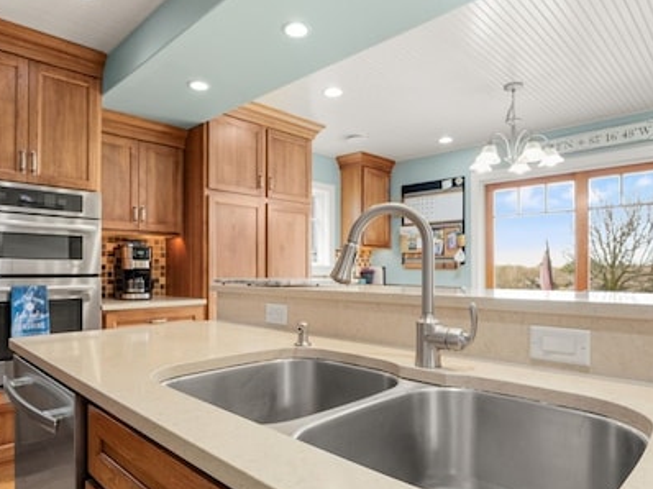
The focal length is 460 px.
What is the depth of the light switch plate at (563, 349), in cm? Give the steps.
Endpoints: (528, 343), (590, 349)
Physical span ≈ 13.8 cm
Apparent span = √((590 − 528)² + (349 − 343)²) = 62 px
Distance from the camera = focal length × physical span / apparent span = 460 × 13.8 / 62 = 102.4 cm
